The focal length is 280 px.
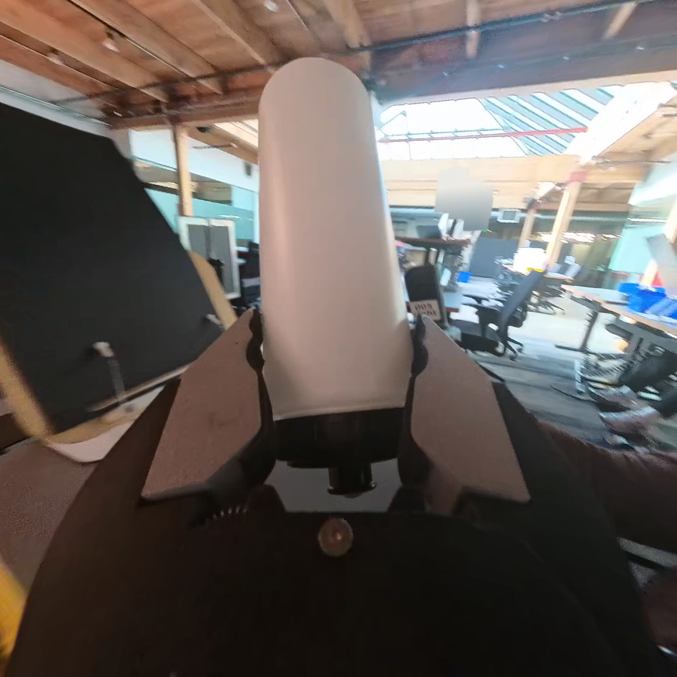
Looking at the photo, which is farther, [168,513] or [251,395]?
[251,395]

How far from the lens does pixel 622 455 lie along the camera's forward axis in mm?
383

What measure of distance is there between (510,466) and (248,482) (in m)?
0.062

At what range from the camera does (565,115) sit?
4.808 m

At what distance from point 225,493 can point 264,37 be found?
5.236m

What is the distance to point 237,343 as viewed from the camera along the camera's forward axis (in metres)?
0.105

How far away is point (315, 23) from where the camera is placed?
129.81 inches

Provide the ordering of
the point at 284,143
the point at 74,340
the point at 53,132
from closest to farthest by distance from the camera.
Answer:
1. the point at 284,143
2. the point at 74,340
3. the point at 53,132

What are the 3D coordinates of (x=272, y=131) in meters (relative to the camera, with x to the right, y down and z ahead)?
(-0.032, -0.100, 0.137)

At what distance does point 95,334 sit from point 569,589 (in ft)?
1.540

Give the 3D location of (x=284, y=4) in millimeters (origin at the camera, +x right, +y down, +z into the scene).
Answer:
(-585, -3606, 3069)

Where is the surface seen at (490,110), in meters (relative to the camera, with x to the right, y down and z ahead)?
(2.619, -3.939, 4.900)

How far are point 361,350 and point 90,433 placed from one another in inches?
14.77

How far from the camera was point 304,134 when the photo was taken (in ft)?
0.430

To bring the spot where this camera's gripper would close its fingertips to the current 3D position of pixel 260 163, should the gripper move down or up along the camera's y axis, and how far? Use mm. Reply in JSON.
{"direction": "up", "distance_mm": 72}

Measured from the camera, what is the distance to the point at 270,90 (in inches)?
5.70

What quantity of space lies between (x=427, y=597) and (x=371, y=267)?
10.3 centimetres

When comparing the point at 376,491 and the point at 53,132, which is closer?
the point at 376,491

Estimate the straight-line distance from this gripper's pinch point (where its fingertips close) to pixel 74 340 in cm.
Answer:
36.6

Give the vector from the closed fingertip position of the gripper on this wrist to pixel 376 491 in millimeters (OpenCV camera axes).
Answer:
(49, 215, 220)

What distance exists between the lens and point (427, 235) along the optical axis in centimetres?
323.2

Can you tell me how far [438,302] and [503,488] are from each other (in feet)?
1.130

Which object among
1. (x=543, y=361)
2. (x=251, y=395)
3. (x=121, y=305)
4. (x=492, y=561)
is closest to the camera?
(x=492, y=561)

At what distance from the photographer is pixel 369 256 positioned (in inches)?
4.73

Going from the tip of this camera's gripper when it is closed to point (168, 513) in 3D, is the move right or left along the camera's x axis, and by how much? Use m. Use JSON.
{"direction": "left", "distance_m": 0.034}

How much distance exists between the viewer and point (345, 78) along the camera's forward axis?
0.144 meters
